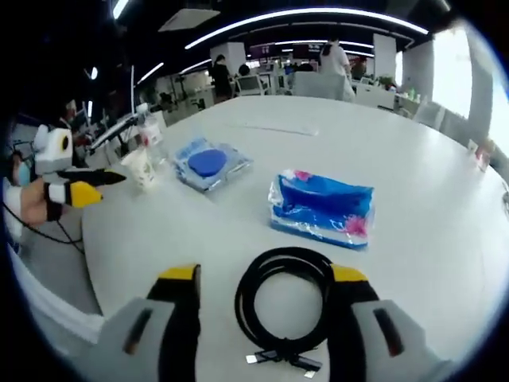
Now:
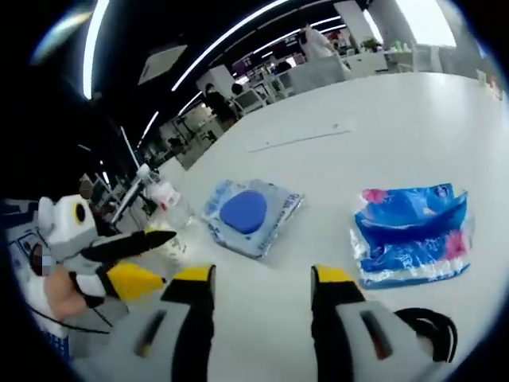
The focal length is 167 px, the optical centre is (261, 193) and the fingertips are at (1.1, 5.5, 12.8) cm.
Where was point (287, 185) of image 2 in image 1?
[247, 153]
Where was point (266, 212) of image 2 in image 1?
[224, 166]
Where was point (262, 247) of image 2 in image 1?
[210, 184]
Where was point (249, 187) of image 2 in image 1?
[217, 147]
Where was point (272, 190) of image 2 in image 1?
[234, 154]
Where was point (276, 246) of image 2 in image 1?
[222, 188]
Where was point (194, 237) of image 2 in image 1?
[161, 173]
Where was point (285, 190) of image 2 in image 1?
[243, 155]
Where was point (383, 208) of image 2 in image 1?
[304, 182]
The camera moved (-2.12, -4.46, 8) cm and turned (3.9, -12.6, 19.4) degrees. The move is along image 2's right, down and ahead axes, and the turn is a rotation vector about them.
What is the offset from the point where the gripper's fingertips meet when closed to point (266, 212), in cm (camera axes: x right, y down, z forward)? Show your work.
In image 1: (224, 166)
Lens distortion: small
Corrected for the turn = (224, 166) rotated by (-3.9, 12.6, -19.4) degrees = (256, 185)
Shift in y = 185 - 212 = -27 px
Pixels from centre = 185 - 193 = -8 px
Depth = (focal length × move down - pixels from centre × move ahead) / shift = (167 × (-4.46) - (-8) × 8) / (-27) = (-744.82 - (-64)) / (-27) = -680.82 / (-27) = 25.2 cm
Right of the camera = (x - centre x) × depth / focal length = (266 - 261) × 25.2 / 167 = 0.8 cm
Down from the camera = (y - centre y) × depth / focal length = (212 - 193) × 25.2 / 167 = 2.9 cm
Offset = (right, down, depth) - fingertips = (0.8, 2.9, 25.2) - (1.1, 5.5, 12.8) = (-0.3, -2.6, 12.4) cm
Between the fingers? no
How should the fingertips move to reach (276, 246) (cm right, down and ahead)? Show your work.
In image 1: (222, 188)
Lens distortion: small
Corrected for the turn = (222, 188) rotated by (-3.9, 12.6, -19.4) degrees = (261, 206)
Shift in y = 206 - 246 = -40 px
Pixels from centre = 206 - 193 = 13 px
Depth = (focal length × move down - pixels from centre × move ahead) / shift = (167 × (-4.46) - 13 × 8) / (-40) = (-744.82 - 104) / (-40) = -848.82 / (-40) = 21.2 cm
Right of the camera ≈ 2.0 cm
Down from the camera ≈ 7.0 cm
Offset = (right, down, depth) - fingertips = (2.0, 7.0, 21.2) - (1.1, 5.5, 12.8) = (0.9, 1.5, 8.4) cm
Between the fingers? no
